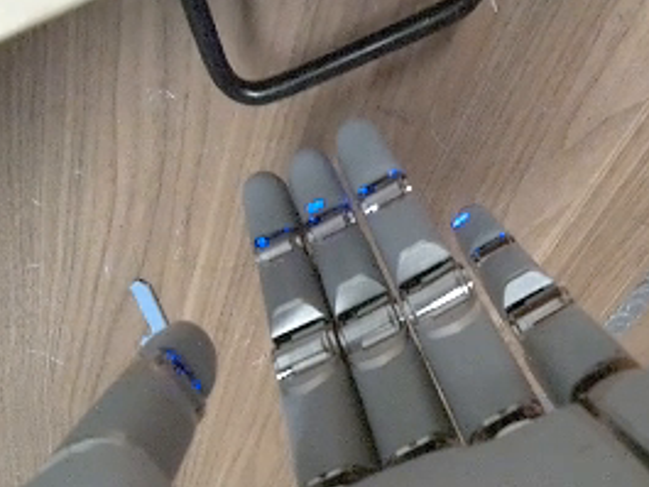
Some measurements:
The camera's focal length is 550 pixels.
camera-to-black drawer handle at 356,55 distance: 9.2 in
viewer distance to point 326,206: 5.4 in
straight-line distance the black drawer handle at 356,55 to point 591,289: 7.7 in
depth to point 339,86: 10.2 in
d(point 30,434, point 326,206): 15.0 in
